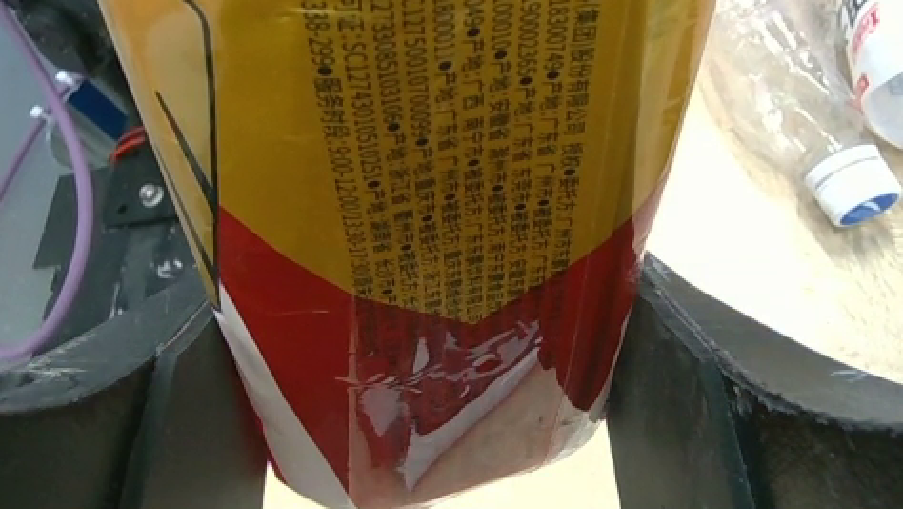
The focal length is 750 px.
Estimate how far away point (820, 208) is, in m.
0.333
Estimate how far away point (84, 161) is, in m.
0.474
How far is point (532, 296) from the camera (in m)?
0.091
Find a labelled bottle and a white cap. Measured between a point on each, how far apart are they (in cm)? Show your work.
Labelled bottle: at (774, 82), depth ≈ 37.1 cm
White cap: at (856, 187), depth ≈ 30.1 cm
Difference in the image plane ≈ 4.9 cm
Depth difference = 37.1 - 30.1 = 7.0 cm
Total distance = √(difference in the image plane² + depth difference²) = √(4.9² + 7.0²) = 8.5 cm
